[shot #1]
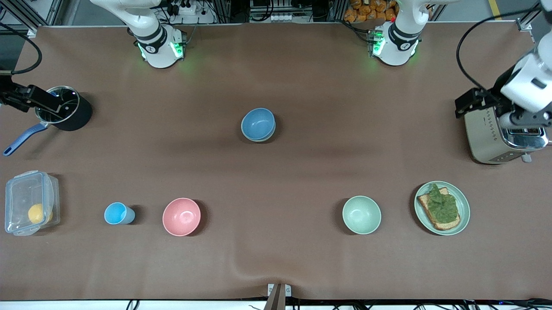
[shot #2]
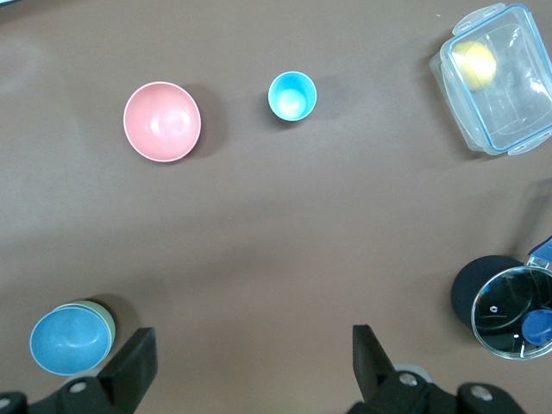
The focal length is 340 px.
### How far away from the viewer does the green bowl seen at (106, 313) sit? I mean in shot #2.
About 65.9cm.

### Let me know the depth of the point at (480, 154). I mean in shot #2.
About 61.1cm.

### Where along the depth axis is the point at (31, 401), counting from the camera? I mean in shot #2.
About 72.9cm.

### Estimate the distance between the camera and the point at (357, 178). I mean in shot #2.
About 62.6cm.

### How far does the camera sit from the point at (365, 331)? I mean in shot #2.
About 14.0cm.

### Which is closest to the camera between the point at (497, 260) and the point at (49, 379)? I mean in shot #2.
The point at (497, 260).

